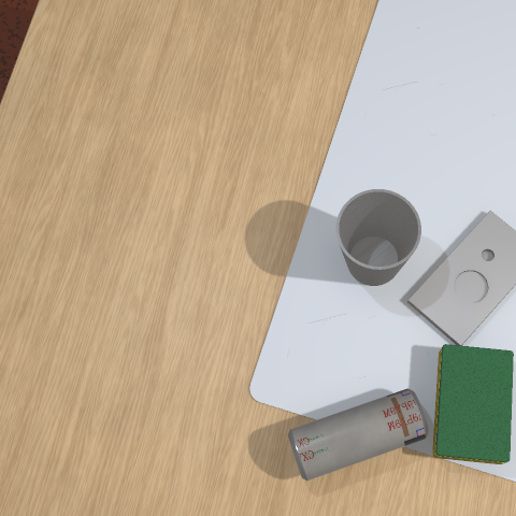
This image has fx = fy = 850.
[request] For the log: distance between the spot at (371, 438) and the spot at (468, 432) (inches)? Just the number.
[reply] 3.9
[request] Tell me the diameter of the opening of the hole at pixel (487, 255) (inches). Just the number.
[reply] 0.6
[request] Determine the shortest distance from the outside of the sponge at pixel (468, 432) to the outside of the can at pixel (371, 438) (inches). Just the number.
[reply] 0.3
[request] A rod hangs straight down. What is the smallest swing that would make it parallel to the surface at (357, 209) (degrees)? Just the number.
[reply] 7
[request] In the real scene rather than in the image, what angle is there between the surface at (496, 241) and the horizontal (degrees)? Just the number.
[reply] 0
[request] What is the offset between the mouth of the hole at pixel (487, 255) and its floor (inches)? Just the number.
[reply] 0.3
